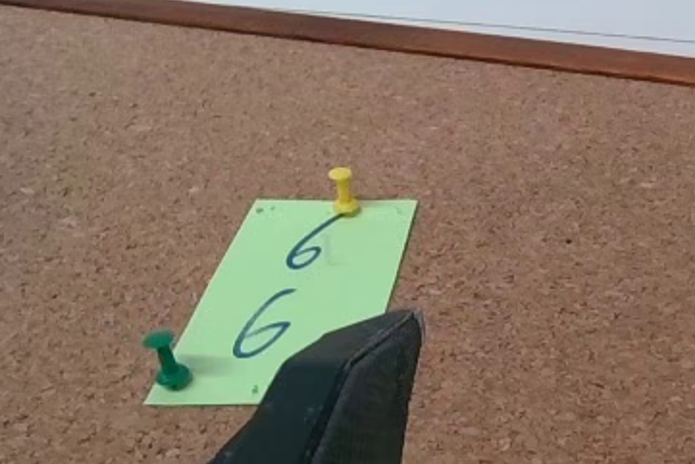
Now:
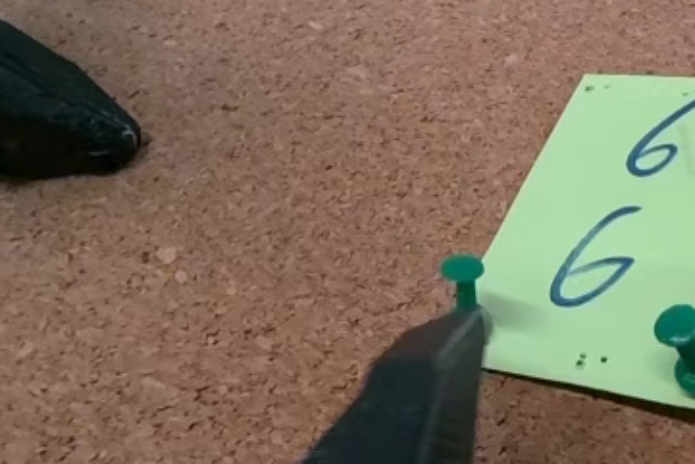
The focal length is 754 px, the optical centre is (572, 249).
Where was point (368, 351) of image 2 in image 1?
[103, 411]
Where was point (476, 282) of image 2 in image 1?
[172, 347]
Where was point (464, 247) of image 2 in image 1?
[167, 328]
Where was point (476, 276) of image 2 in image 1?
[169, 342]
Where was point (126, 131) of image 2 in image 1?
out of view
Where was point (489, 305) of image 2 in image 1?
[189, 362]
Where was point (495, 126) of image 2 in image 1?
[185, 241]
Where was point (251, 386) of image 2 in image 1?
[14, 456]
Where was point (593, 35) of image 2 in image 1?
[256, 161]
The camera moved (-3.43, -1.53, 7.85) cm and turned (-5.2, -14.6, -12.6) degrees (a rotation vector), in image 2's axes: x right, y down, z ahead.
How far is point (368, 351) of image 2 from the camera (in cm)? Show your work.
In image 1: (103, 411)
Lens distortion: too large to triangulate
Estimated depth ≈ 12.4 cm
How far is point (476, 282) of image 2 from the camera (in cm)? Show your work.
In image 1: (172, 347)
Lens distortion: small
Without the rotation = (172, 347) rotated by (5.2, 14.6, 12.6) degrees = (390, 211)
Shift in x = 390 − 476 = -86 px
Pixels from centre = 390 − 572 = -182 px
Depth = (focal length × move right − pixels from centre × move ahead) / shift = (754 × (-3.43) − (-182) × 7.85) / (-86) = (-2586.22 − (-1428.7)) / (-86) = -1157.52 / (-86) = 13.5 cm
